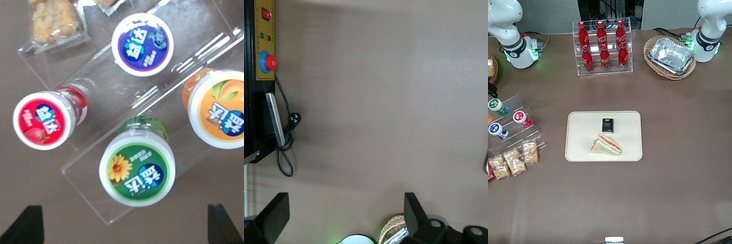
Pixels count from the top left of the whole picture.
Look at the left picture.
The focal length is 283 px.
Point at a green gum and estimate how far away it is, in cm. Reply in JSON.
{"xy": [136, 169], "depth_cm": 20.2}
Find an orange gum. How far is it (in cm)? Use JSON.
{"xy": [229, 108], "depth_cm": 19.2}
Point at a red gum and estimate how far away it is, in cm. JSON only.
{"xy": [46, 118], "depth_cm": 26.2}
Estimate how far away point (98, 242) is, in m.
0.472
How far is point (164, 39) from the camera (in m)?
0.247
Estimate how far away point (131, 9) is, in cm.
40.0
